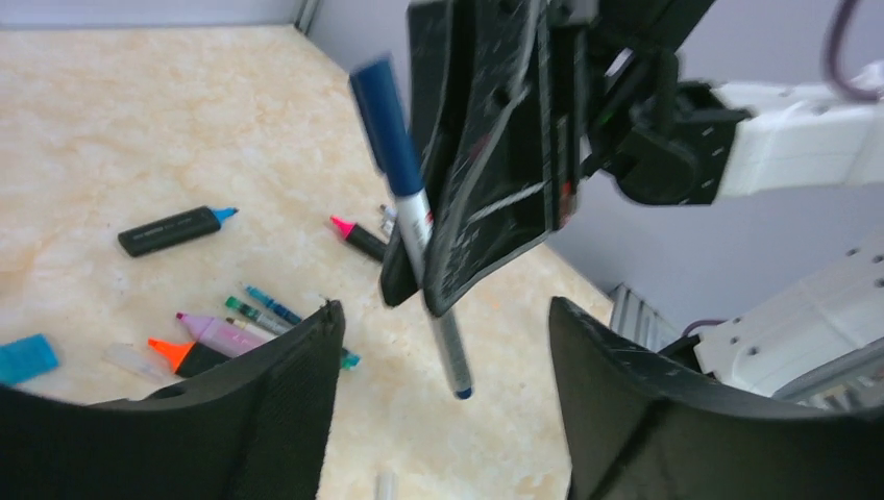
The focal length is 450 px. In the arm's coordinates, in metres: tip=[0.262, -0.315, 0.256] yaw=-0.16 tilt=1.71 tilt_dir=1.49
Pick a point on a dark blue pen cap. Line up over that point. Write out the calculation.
Dark blue pen cap: at (372, 82)
Going straight down, the gripper lands at: (448, 309)
Error right in the picture ≈ -0.051 m
Error up in the picture ≈ 0.022 m
Picture right, in the arm's axes = (cos(yaw), sin(yaw)) = (cos(-0.16), sin(-0.16)) = (0.987, -0.159)
Picture up, in the arm's axes = (-sin(yaw), cos(yaw)) = (0.159, 0.987)
Move = error right * picture right + error up * picture up = -0.051 * (0.987, -0.159) + 0.022 * (0.159, 0.987) = (-0.047, 0.030) m
Target = tip + move = (0.262, -0.315) + (-0.047, 0.030) = (0.215, -0.285) m
Length of the move = sqrt((-0.047)^2 + 0.030^2) = 0.056 m
Lined up before the move (within 0.02 m)? 0.056 >= 0.02, so no
